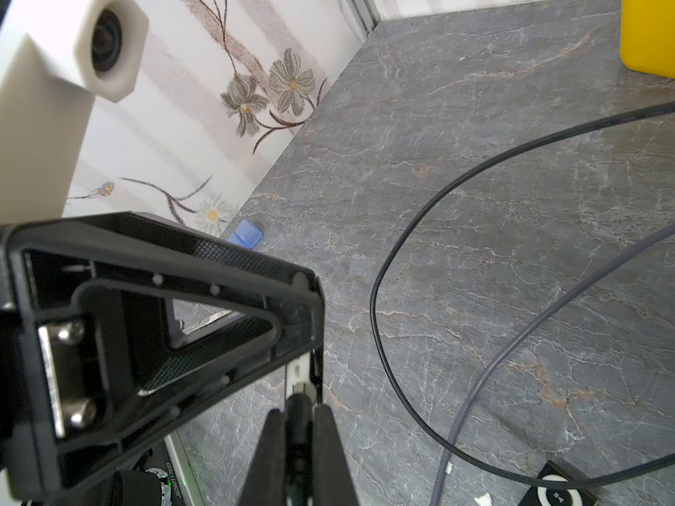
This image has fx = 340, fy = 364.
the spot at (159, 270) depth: 3.5in
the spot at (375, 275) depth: 15.7in
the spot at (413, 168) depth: 17.5in
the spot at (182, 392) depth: 3.9in
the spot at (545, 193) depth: 13.7in
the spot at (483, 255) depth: 13.8in
